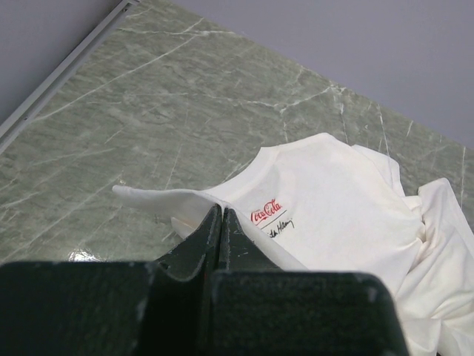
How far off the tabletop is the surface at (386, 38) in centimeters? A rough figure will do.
12 cm.
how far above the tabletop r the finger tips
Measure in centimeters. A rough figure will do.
22 cm.
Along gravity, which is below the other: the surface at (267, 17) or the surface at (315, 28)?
The surface at (267, 17).
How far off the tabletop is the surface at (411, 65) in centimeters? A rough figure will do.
10 cm.
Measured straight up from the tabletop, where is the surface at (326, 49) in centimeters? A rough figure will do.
5 cm.
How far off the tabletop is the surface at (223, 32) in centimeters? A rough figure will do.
0 cm.
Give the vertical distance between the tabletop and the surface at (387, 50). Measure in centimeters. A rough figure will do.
10 cm.
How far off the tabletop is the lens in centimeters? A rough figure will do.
35 cm.
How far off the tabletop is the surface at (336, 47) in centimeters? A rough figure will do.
6 cm.
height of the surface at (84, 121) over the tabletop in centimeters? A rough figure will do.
0 cm.
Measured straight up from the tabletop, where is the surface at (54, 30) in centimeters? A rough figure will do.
2 cm.
